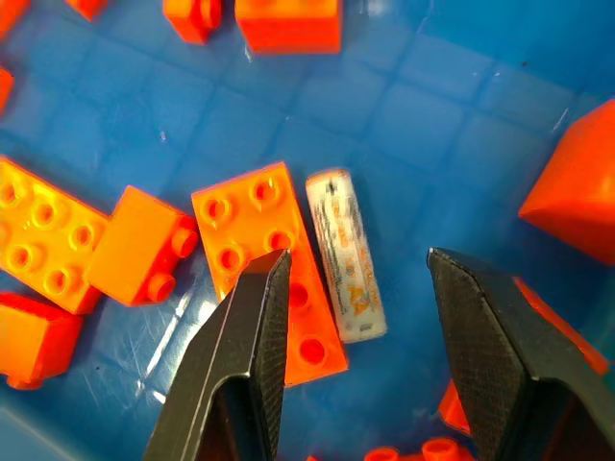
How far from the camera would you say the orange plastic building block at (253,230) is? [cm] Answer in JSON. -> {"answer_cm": 11.6}
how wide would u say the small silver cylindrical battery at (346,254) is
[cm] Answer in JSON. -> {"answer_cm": 1.4}
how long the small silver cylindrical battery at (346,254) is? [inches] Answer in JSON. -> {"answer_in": 2.0}
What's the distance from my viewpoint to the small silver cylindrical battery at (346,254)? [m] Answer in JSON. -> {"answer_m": 0.112}
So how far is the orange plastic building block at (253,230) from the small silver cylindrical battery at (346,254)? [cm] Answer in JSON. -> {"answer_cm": 2.9}
